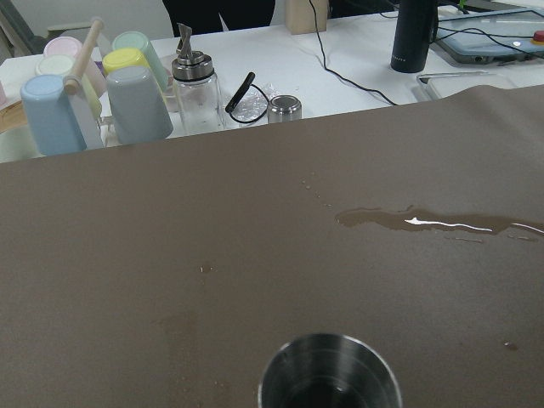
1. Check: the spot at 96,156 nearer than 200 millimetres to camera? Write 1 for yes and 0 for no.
0
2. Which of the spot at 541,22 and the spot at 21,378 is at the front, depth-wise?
The spot at 21,378
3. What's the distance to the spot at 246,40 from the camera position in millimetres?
1010 millimetres
